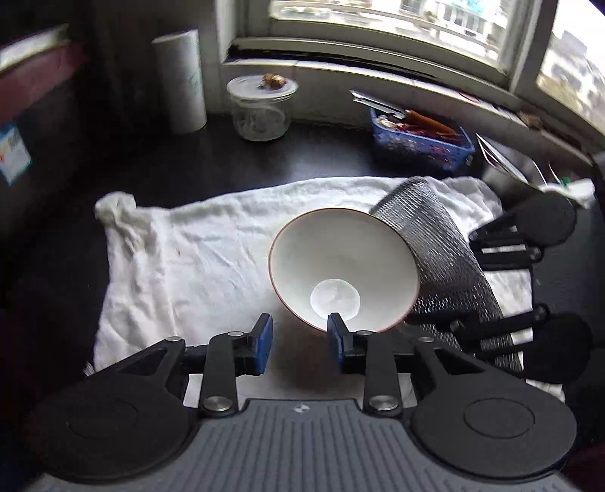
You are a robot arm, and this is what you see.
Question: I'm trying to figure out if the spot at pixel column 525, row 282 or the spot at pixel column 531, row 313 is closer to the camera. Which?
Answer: the spot at pixel column 531, row 313

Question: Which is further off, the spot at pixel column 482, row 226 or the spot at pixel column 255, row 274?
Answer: the spot at pixel column 255, row 274

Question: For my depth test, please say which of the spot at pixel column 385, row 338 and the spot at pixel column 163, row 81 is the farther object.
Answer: the spot at pixel column 163, row 81

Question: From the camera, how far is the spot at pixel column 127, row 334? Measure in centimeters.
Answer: 21.5 centimeters

